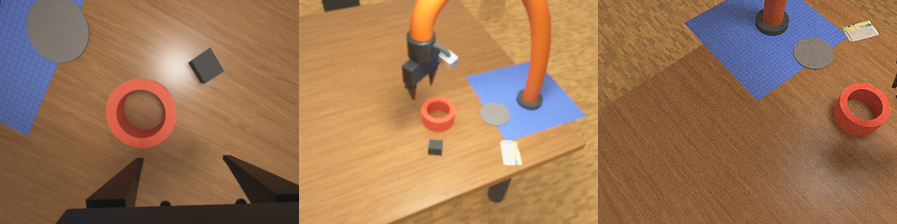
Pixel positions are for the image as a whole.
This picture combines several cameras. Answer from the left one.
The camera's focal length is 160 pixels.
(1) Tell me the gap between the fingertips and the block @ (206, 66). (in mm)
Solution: 157 mm
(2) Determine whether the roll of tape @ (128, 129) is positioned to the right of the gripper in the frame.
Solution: no
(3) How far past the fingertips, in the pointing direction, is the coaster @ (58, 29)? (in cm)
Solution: 15.1 cm
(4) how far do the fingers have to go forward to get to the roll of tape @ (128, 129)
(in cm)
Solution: 12.7 cm
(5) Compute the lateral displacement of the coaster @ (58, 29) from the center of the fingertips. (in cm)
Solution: left 19.0 cm
